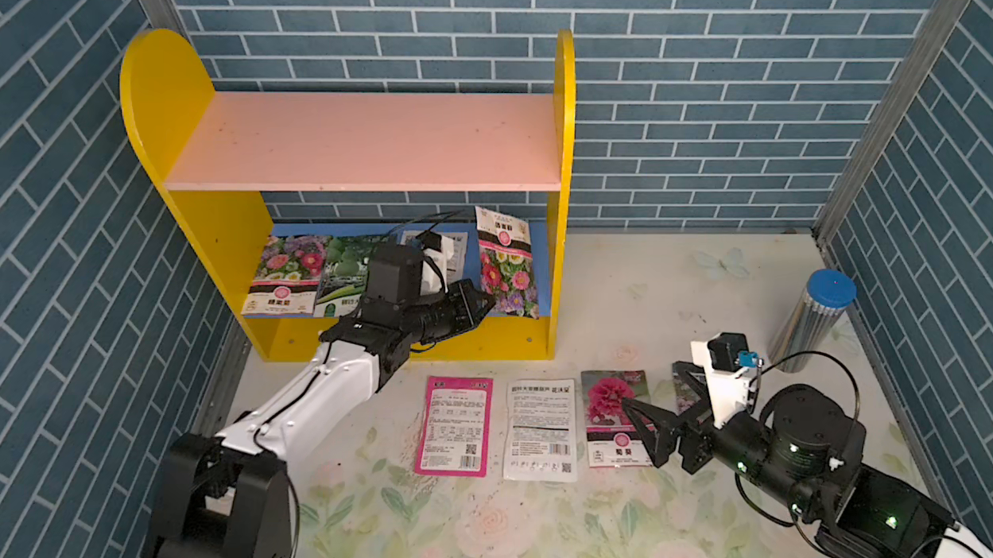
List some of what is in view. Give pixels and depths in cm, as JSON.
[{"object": "candy chrysanthemum seed bag", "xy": [287, 281], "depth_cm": 96.1}, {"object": "steel bottle blue cap", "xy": [801, 333], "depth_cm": 94.7}]
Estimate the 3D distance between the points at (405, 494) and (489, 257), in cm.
37.9
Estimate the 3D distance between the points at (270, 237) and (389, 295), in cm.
46.4
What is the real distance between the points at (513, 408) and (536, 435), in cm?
6.1
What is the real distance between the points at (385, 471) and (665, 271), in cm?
63.6
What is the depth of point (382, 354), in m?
0.624
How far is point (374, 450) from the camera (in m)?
0.933
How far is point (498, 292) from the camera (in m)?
0.884
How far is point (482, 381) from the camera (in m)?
1.005
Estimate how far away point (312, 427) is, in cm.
52.4
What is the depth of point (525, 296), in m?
0.914
